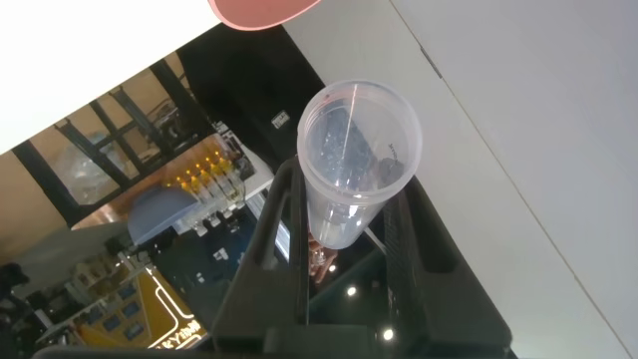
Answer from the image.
If I'm looking through this camera, how far away is pixel <593, 273>?
1) 72.3 centimetres
2) 18.2 centimetres
3) 36.3 centimetres
3) 36.3 centimetres

If I'm looking through this camera, how far away is pixel <591, 342>?
1) 73.5 centimetres
2) 43.0 centimetres
3) 25.2 centimetres
2) 43.0 centimetres

Pixel <40, 266>: how much farther than pixel <152, 182>?
1) 93.9 centimetres
2) 46.3 centimetres
3) 386.7 centimetres
4) 190.5 centimetres
4) 190.5 centimetres

Find the depth of pixel <41, 313>.
1) 584.0 centimetres
2) 284.8 centimetres
3) 138.9 centimetres
4) 1197.5 centimetres
2) 284.8 centimetres

Now determine: pixel <494, 316> or pixel <620, 235>, which is farther from the camera?
1) pixel <494, 316>
2) pixel <620, 235>
2) pixel <620, 235>

What is the Euclidean distance between pixel <591, 342> and pixel <40, 266>?
1) 251.4 centimetres
2) 365.5 centimetres
3) 772.3 centimetres
4) 531.3 centimetres
2) 365.5 centimetres

how far away is pixel <593, 273> from pixel <620, 235>
1) 18.3 centimetres
2) 8.4 centimetres
2) 8.4 centimetres

